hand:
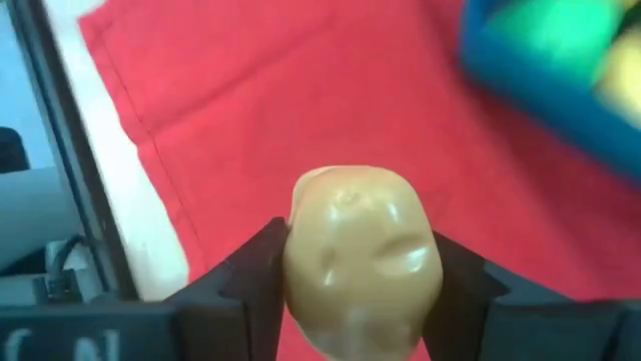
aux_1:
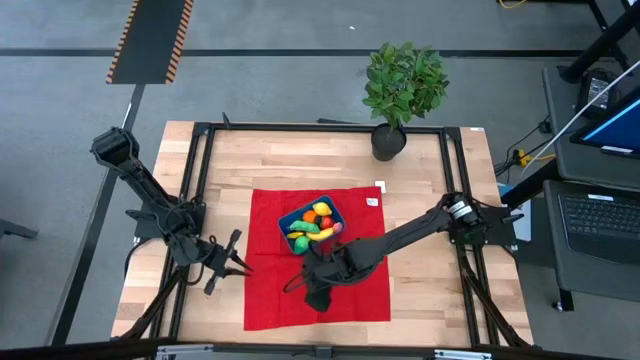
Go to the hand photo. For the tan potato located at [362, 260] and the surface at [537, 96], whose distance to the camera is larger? surface at [537, 96]
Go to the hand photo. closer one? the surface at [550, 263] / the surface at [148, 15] surface at [550, 263]
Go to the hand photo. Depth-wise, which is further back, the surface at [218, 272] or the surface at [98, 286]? surface at [98, 286]
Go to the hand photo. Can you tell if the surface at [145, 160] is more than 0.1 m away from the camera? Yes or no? Yes.
